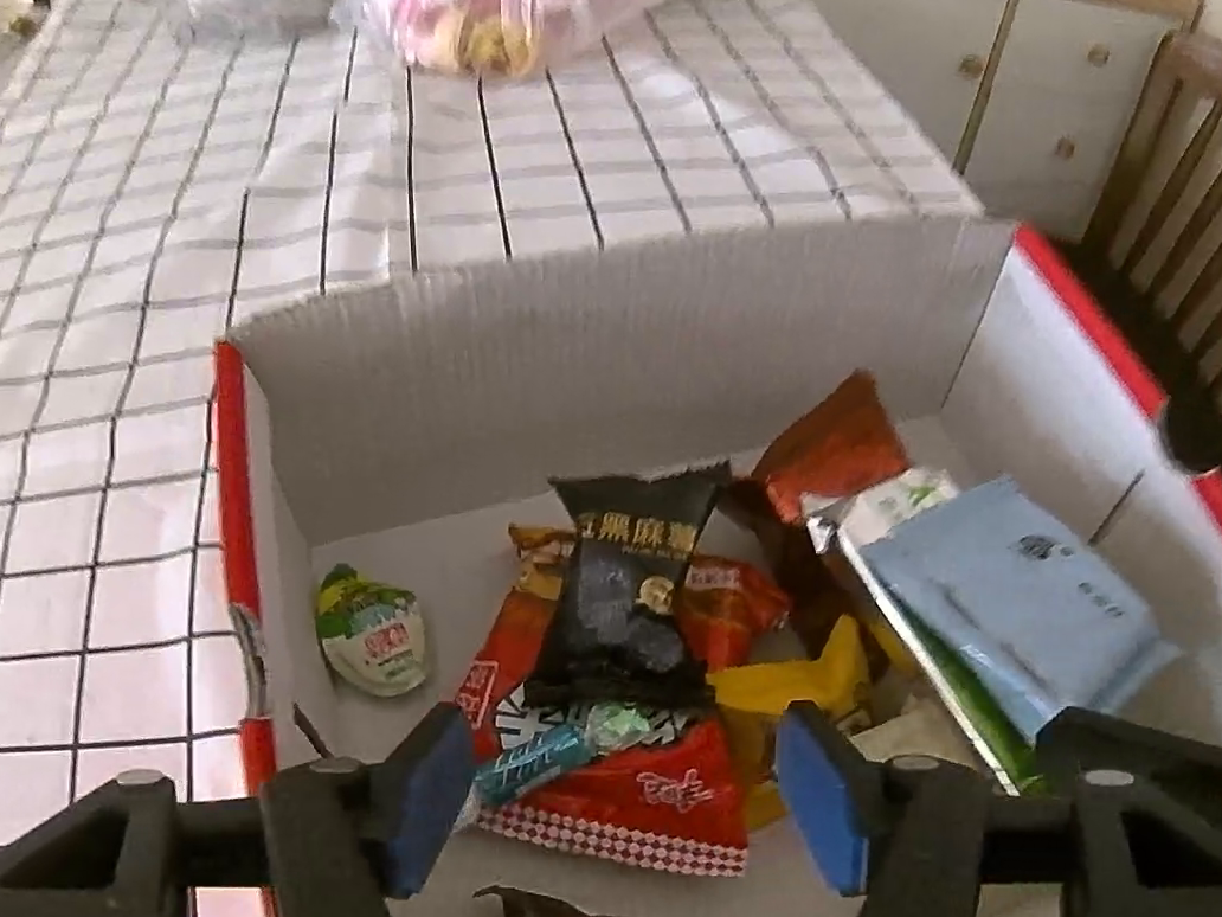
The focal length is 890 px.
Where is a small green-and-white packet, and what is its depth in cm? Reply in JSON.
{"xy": [375, 633], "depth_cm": 28.0}
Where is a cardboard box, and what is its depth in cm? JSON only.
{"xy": [613, 338], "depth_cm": 28.4}
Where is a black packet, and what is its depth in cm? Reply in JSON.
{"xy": [629, 597], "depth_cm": 24.6}
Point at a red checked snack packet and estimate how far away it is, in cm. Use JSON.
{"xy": [636, 787], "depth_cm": 25.0}
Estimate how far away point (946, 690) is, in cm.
22.8
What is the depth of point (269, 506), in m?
0.233
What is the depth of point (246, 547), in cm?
19.8
